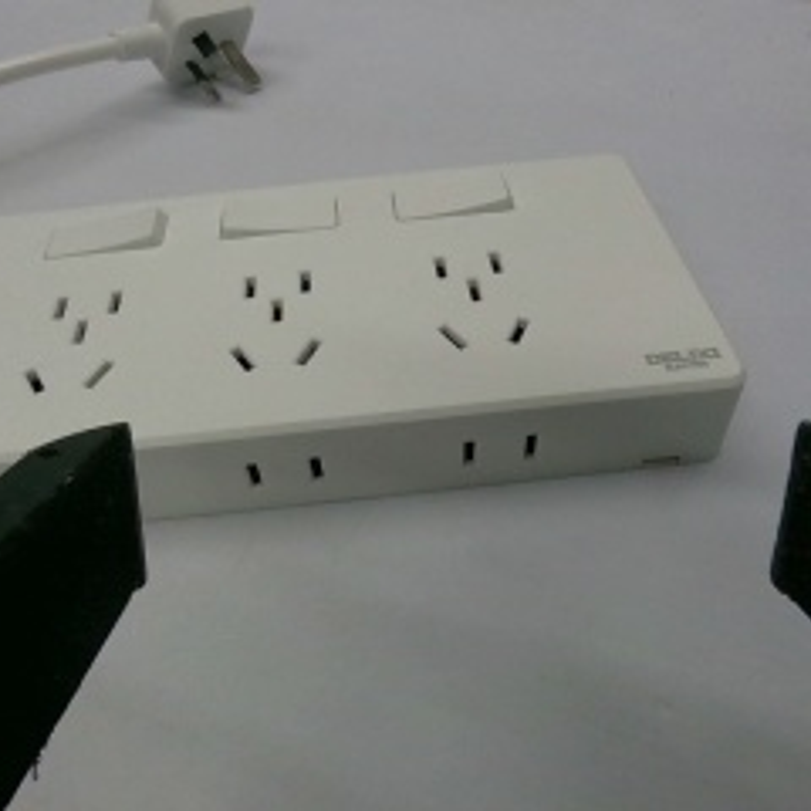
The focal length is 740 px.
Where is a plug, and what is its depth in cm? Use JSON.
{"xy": [184, 65], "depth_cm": 27.9}
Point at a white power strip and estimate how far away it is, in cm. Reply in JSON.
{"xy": [380, 336], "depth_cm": 15.5}
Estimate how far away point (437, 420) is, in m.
0.142
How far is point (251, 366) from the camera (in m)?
0.152
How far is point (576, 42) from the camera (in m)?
0.296
